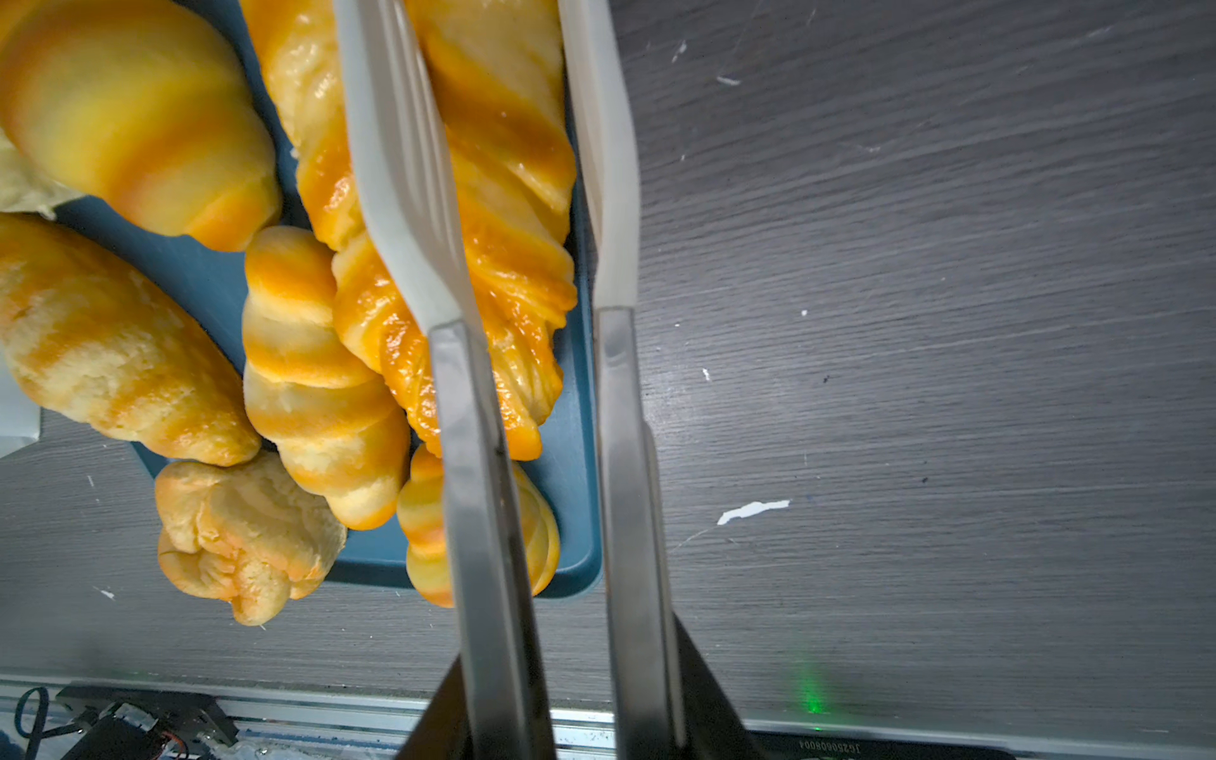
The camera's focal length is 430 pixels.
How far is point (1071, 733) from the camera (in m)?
0.230
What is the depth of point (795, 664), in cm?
24.5
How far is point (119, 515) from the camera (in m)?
0.297
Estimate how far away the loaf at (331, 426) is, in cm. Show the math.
Actual size: about 12.4 cm
Edge pixels: (250, 244), (376, 527)
Apparent size = sqrt((376 - 250)^2 + (527 - 244)^2) = 310 px
Depth = focal length * actual size / apparent size = 430 * 12.4 / 310 = 17.2 cm
